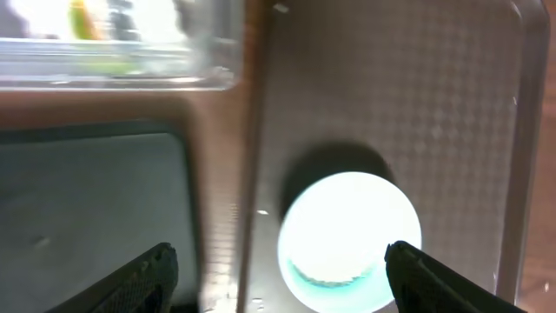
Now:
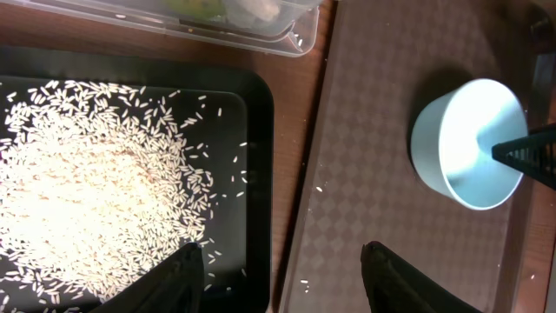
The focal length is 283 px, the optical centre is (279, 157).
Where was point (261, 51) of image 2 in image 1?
[190, 90]
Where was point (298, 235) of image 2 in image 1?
[246, 255]
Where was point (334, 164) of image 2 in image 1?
[276, 186]
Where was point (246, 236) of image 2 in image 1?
[194, 258]
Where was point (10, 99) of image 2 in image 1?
out of view
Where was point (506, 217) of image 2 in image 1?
[497, 223]
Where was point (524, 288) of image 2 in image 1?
[532, 300]
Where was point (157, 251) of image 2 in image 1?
hidden
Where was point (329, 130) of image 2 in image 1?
[268, 154]
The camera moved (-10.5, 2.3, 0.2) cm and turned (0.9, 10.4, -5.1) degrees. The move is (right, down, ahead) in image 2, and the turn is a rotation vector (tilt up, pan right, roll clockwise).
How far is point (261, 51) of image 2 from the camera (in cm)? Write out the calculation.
Match in image 1: (190, 90)
Lens distortion: small
With the camera's turn undone = (190, 90) rotated by (-0.9, -10.4, 5.1) degrees = (137, 79)
Disparity in x = 137 - 261 = -124 px
Pixels from centre = 137 - 279 = -142 px
Depth = (focal length * move right - pixels from centre * move ahead) / disparity = (283 * (-10.5) - (-142) * 0.2) / (-124) = (-2971.5 - (-28.4)) / (-124) = -2943.1 / (-124) = 23.7 cm
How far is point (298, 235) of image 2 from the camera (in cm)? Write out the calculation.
Match in image 1: (246, 255)
Lens distortion: small
With the camera's turn undone = (246, 255) rotated by (-0.9, -10.4, 5.1) degrees = (183, 258)
Disparity in x = 183 - 298 = -115 px
Pixels from centre = 183 - 279 = -96 px
Depth = (focal length * move right - pixels from centre * move ahead) / disparity = (283 * (-10.5) - (-96) * 0.2) / (-115) = (-2971.5 - (-19.2)) / (-115) = -2952.3 / (-115) = 25.7 cm
